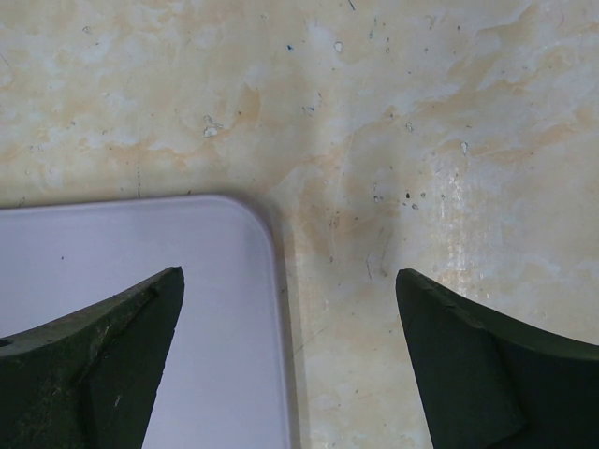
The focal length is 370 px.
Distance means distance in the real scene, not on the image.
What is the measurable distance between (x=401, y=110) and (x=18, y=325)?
281mm

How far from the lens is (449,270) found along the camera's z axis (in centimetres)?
19.8

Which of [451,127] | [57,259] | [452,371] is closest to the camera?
[452,371]

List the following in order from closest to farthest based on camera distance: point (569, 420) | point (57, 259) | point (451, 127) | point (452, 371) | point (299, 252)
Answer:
point (569, 420)
point (452, 371)
point (451, 127)
point (299, 252)
point (57, 259)

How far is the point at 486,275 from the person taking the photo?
19.6 cm

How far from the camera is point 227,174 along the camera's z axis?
211 mm

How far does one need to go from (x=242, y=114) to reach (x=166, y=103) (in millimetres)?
47

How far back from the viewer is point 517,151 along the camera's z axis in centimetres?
18.5

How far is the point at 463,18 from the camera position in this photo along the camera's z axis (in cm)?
18.1

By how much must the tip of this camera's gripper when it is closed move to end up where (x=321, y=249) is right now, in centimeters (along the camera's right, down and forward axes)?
(1.6, -0.8, 5.9)

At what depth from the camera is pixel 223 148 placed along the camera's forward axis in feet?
0.687

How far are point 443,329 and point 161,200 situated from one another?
17.0cm

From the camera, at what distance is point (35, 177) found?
0.760 feet

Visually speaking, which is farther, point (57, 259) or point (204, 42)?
point (57, 259)

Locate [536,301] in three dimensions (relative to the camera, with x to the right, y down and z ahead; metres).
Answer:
(0.126, 0.040, 0.193)

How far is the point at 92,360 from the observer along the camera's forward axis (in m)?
0.083

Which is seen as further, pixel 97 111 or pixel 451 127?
pixel 97 111

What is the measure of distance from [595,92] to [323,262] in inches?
6.26

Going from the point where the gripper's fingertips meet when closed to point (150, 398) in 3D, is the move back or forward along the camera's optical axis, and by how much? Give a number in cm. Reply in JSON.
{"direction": "back", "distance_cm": 3.2}

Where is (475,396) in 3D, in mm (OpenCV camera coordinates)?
(42, 40, 87)

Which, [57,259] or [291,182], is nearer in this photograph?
[291,182]

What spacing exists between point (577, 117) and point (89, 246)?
0.282 metres

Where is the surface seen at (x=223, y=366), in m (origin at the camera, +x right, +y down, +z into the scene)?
(-0.047, 0.086, 0.225)

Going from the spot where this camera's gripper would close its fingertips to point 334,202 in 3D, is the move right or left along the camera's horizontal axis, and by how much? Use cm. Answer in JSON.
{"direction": "right", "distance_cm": 2.3}

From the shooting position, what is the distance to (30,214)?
23.2 cm

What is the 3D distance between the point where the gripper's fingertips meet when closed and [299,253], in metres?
0.062

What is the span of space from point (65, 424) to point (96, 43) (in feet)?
0.707
